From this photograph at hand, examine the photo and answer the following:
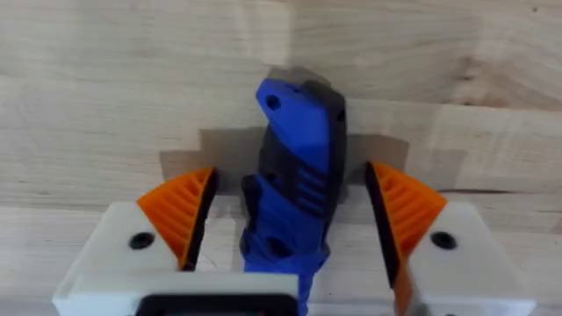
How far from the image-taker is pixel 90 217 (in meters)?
0.219

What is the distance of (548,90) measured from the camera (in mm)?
178

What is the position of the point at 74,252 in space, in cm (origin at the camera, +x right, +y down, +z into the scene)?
(-15.4, 7.3, 23.5)

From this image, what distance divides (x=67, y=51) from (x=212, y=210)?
0.401 feet

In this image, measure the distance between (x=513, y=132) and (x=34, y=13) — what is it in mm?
265

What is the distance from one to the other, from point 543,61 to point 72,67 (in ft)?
0.815

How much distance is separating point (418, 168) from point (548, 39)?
9.3 cm

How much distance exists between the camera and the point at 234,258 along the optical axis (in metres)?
0.240

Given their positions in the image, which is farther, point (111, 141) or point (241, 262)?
point (241, 262)

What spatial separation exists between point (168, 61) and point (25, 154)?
0.364 ft

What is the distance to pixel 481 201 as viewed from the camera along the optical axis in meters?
0.216

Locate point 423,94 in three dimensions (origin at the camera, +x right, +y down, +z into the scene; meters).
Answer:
(0.077, -0.033, 0.178)

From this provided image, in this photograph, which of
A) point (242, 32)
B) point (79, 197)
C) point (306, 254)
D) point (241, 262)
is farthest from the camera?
point (241, 262)

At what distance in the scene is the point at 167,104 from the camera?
0.179 meters

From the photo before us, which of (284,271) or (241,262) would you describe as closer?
(284,271)

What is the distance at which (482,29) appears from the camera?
6.35 inches

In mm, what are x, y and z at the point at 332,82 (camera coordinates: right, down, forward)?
(26, -38, 174)

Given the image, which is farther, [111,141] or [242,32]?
[111,141]

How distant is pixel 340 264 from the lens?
24.5 centimetres

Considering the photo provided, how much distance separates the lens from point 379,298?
10.44 inches

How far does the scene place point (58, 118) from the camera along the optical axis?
0.183 metres

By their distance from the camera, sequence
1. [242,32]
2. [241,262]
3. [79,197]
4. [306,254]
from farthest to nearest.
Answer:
1. [241,262]
2. [79,197]
3. [306,254]
4. [242,32]

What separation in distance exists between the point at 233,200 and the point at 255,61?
0.093 metres
